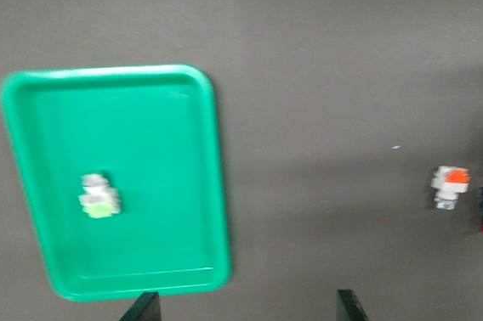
**Question:** If this image were split down the middle into two tiles, which tile would lack the green-faced button at 99,195, right or left? Answer in JSON.
**Answer:** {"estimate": "right"}

**Question:** From the camera's perspective, should a hand pushing the green-faced button at 99,195 sideways away from the gripper start on its right or left side? Answer in JSON.
**Answer:** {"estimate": "right"}

